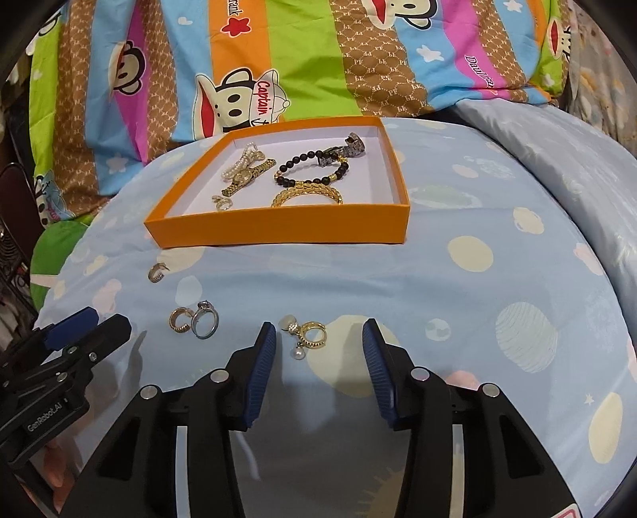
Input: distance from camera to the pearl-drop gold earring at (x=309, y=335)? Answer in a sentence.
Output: The z-distance from the camera to the pearl-drop gold earring at (x=309, y=335) is 0.127 meters.
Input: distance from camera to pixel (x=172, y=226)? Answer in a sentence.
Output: The z-distance from the camera to pixel (x=172, y=226) is 0.170 meters.
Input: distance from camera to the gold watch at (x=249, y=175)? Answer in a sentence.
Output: The z-distance from the camera to the gold watch at (x=249, y=175) is 0.236 meters.
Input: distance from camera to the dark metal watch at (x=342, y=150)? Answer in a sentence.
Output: The z-distance from the camera to the dark metal watch at (x=342, y=150) is 0.249 meters.
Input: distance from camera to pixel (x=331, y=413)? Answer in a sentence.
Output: The z-distance from the camera to pixel (x=331, y=413) is 0.100 meters.
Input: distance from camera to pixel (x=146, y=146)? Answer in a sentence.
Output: The z-distance from the camera to pixel (x=146, y=146) is 0.454 meters.
